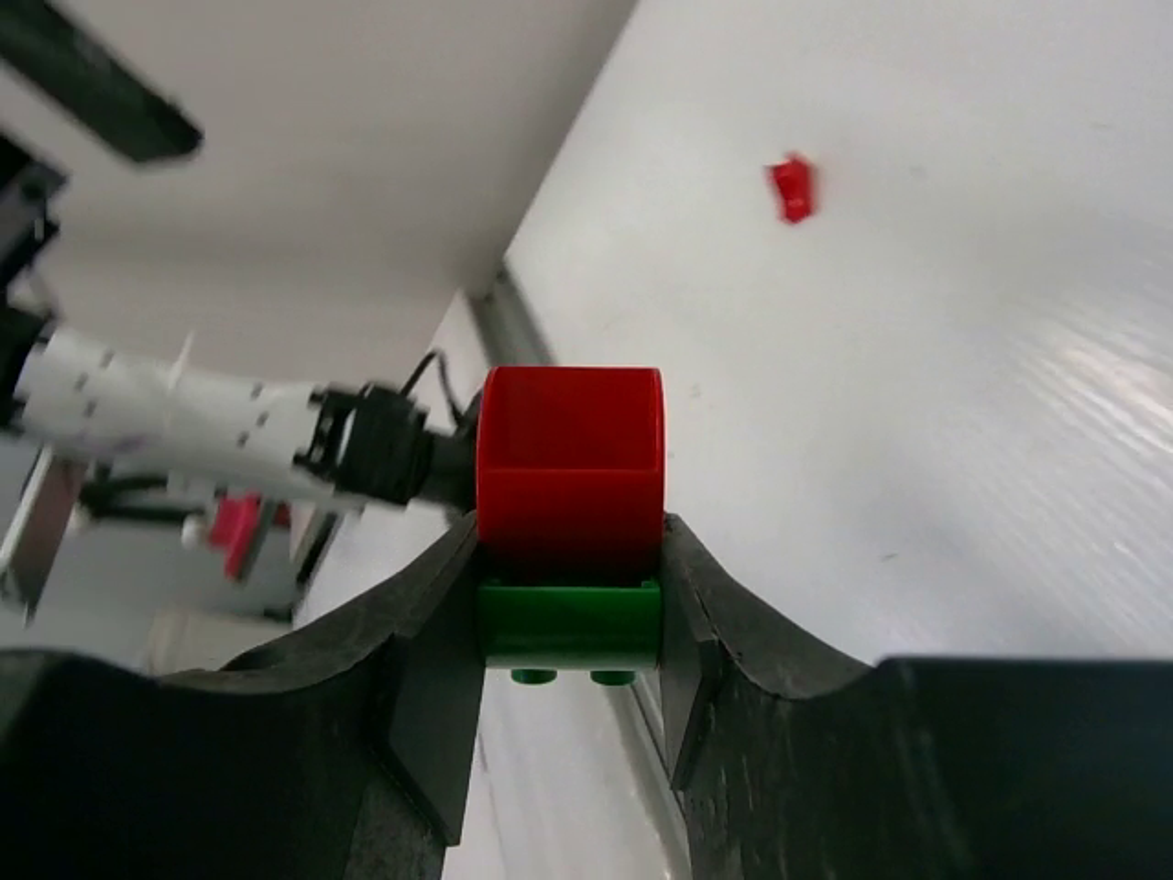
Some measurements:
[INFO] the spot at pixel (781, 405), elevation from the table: 0.0 centimetres
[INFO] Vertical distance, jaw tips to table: 17.7 centimetres
